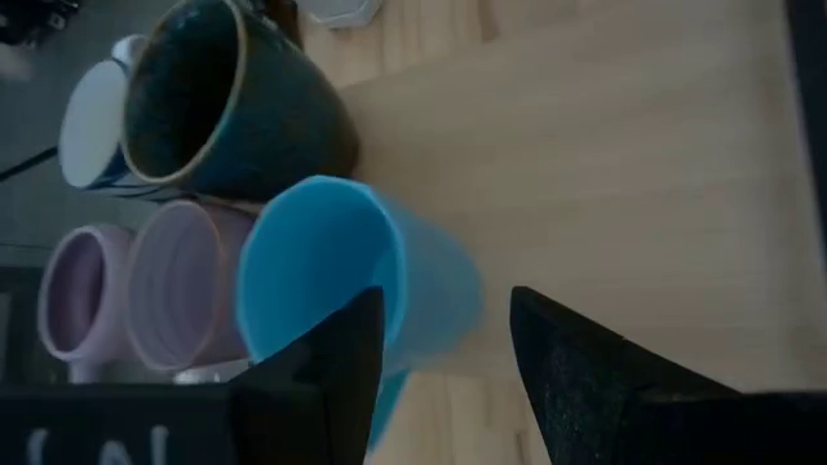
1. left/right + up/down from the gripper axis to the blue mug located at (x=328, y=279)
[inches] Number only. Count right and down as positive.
[-2.1, 1.4]
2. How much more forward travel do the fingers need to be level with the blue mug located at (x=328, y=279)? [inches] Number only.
3.6
